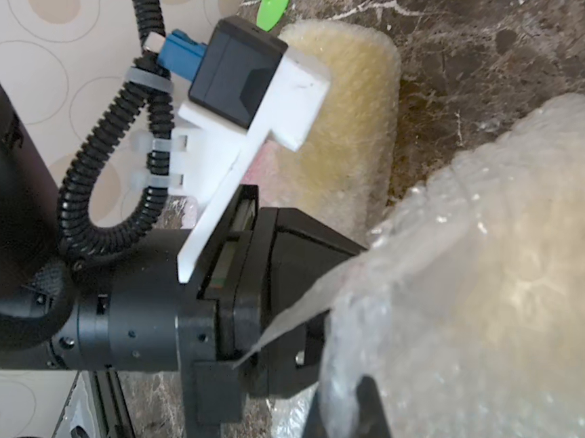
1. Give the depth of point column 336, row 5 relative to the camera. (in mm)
447
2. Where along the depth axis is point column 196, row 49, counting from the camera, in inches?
6.4
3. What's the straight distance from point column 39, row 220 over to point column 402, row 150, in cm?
23.6
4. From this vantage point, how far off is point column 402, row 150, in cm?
33.1
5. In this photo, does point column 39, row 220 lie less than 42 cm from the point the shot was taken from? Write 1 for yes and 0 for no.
1
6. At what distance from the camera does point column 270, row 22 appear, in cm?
55.6
